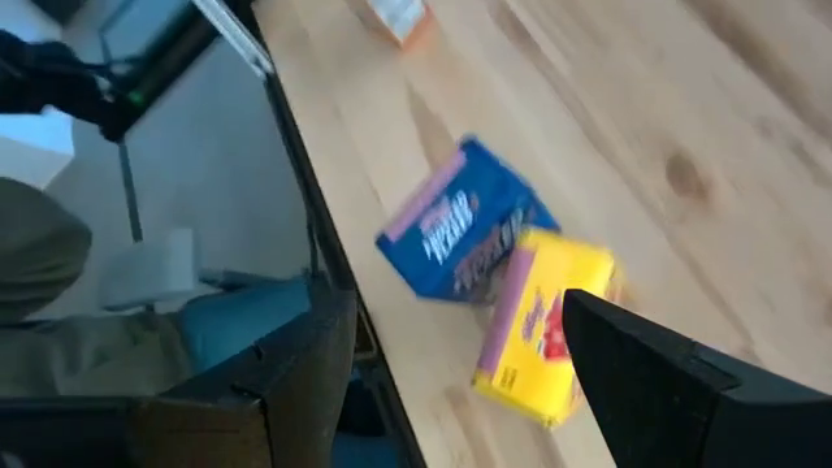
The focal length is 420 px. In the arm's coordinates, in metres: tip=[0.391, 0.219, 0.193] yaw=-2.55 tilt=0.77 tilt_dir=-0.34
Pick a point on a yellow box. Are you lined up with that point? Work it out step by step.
Yellow box: pixel (544, 324)
Where the gripper would land if lowered vertically: (537, 315)
Offset right in the picture ≈ 0.002 m
Offset up in the picture ≈ -0.004 m
Picture right, in the arm's axes = (cos(yaw), sin(yaw)) = (cos(-2.55), sin(-2.55)) = (-0.830, -0.558)
Picture up, in the arm's axes = (-sin(yaw), cos(yaw)) = (0.558, -0.830)
Move = offset right × picture right + offset up × picture up = 0.002 × (-0.830, -0.558) + (-0.004) × (0.558, -0.830) = (-0.004, 0.002) m
Target = tip + move = (0.391, 0.219) + (-0.004, 0.002) = (0.387, 0.221) m
Distance to move = √((-0.004)² + 0.002²) = 0.004 m
Lined up (within 0.02 m)? 0.004 < 0.02, so yes
